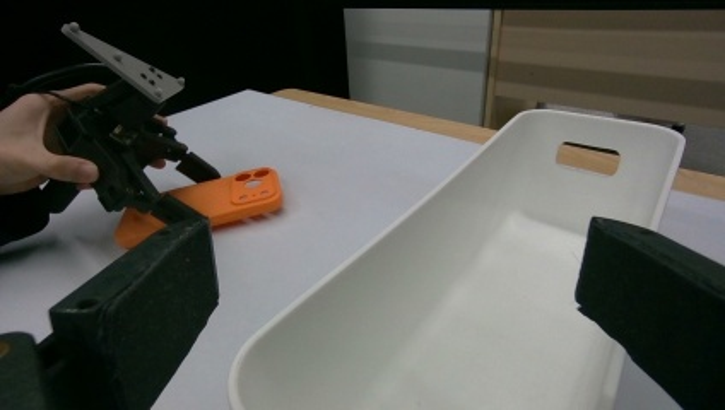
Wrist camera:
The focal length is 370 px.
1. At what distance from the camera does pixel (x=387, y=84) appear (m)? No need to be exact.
1.73 meters.
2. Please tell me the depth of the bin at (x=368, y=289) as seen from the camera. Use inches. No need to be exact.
7 inches.
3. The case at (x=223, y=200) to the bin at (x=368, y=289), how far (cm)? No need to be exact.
23 centimeters.
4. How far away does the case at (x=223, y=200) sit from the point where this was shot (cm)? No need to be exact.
35 centimeters.
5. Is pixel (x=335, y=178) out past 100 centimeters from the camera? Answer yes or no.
No.
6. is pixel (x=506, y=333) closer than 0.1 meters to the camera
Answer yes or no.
No.
